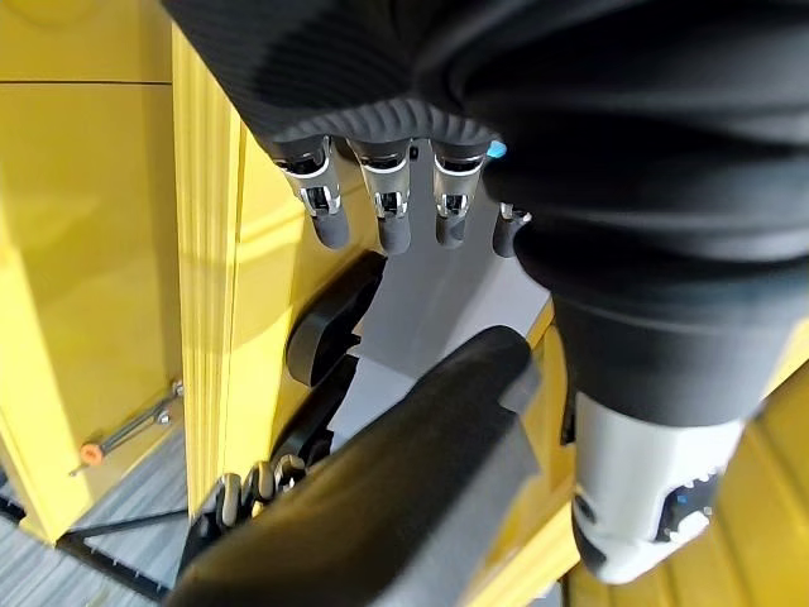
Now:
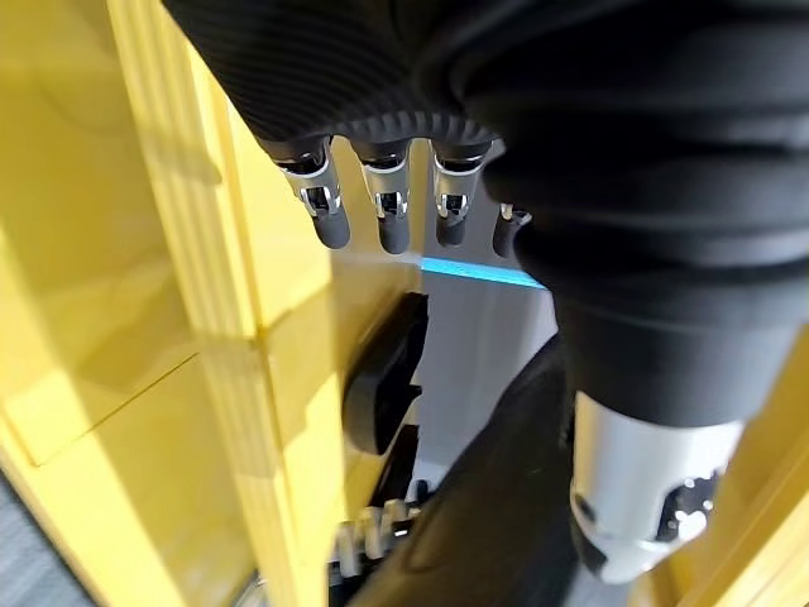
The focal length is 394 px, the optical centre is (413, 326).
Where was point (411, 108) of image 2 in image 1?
on the gripper
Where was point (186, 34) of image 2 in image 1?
on the gripper
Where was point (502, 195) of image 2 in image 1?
on the gripper
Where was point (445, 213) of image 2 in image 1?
on the gripper
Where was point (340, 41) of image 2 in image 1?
on the gripper
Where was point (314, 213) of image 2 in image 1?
on the gripper
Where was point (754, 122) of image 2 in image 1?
on the gripper
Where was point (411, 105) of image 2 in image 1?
on the gripper
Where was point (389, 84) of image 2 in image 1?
on the gripper
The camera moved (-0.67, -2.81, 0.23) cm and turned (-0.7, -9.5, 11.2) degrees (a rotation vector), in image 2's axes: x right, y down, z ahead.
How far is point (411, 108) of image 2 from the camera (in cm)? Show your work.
Same point in image 1: it moves with the camera, so can't triangulate
Estimated depth ≈ 8.0 cm
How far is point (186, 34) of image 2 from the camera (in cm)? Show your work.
Same point in image 1: it moves with the camera, so can't triangulate
Estimated depth ≈ 7.5 cm
